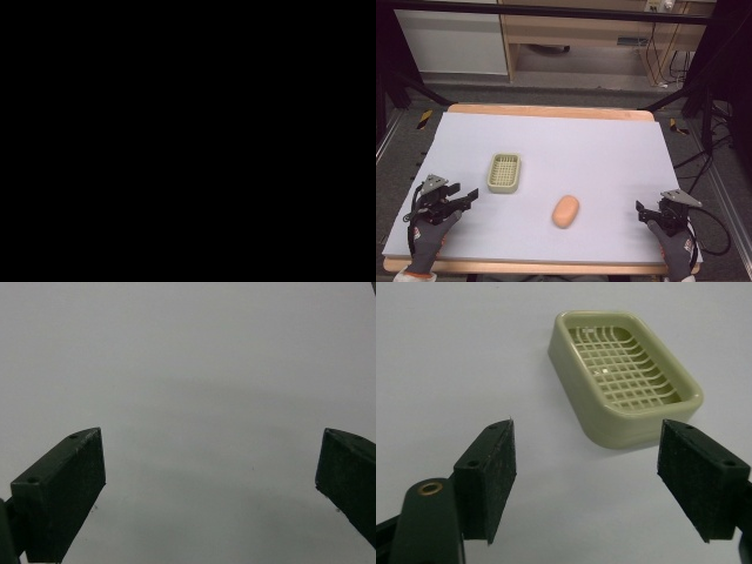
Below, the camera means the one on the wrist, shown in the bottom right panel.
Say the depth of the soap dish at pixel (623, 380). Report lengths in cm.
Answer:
20 cm, roughly.
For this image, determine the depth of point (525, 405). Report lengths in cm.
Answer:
About 19 cm from the camera.
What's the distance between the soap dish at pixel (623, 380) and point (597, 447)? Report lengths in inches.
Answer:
Looks like 2 in.
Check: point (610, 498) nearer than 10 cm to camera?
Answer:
nope
